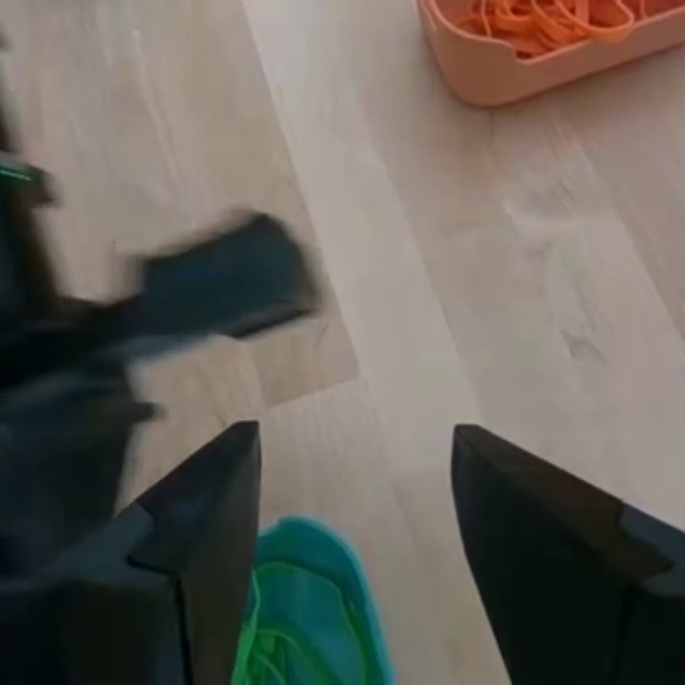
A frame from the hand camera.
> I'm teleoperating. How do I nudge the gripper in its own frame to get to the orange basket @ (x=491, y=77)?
Right 7.9 centimeters; up 7.2 centimeters; forward 22.4 centimeters.
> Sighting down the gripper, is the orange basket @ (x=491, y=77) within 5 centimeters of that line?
No.
